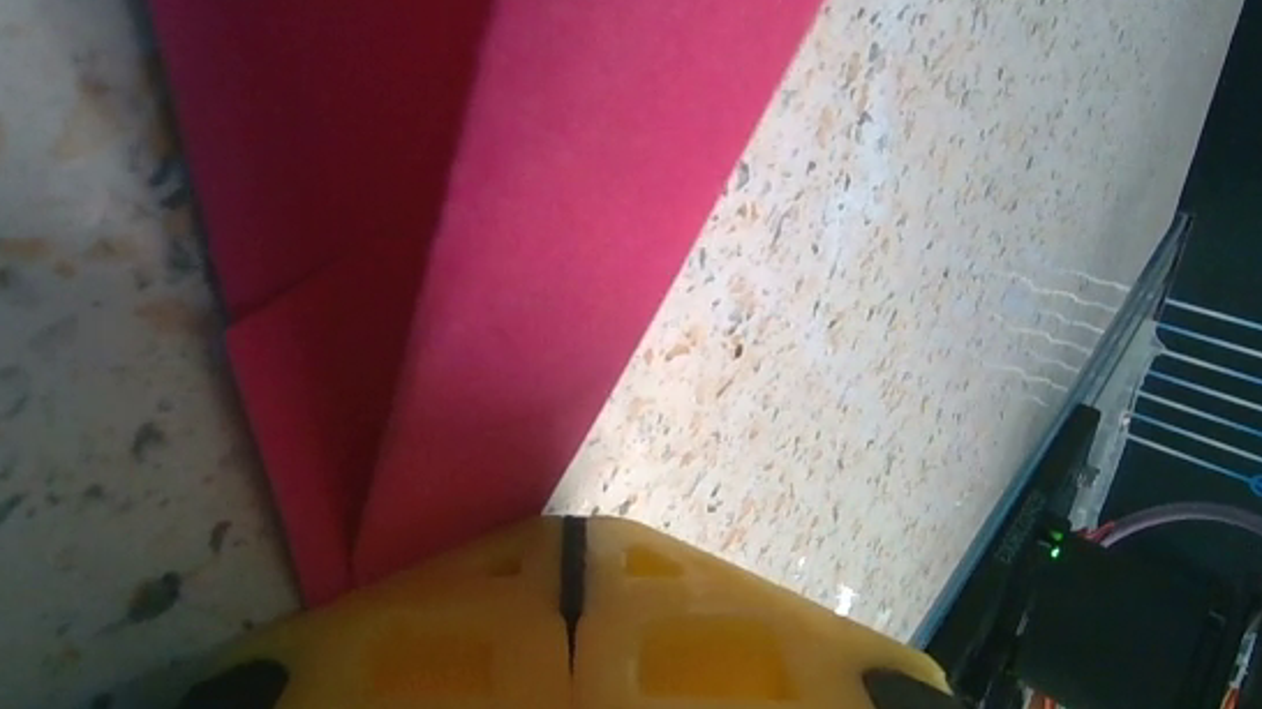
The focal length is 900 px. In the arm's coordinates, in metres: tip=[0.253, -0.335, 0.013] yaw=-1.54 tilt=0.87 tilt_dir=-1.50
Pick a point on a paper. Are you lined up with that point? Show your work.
Paper: pixel (514, 31)
Going straight down, the gripper lands at: (542, 548)
Error right in the image ≈ -0.017 m
Error up in the image ≈ 0.060 m
Image right, in the arm's axes = (cos(yaw), sin(yaw)) = (cos(-1.54), sin(-1.54)) = (0.031, -1.000)
Image up, in the arm's axes = (-sin(yaw), cos(yaw)) = (1.000, 0.031)
Move = error right * image right + error up * image up = -0.017 * (0.031, -1.000) + 0.060 * (1.000, 0.031) = (0.059, 0.019) m
Target = tip + move = (0.253, -0.335) + (0.059, 0.019) = (0.312, -0.316) m
Distance to move = sqrt(0.059^2 + 0.019^2) = 0.062 m
Lined up (within 0.02 m)? 0.062 >= 0.02, so no
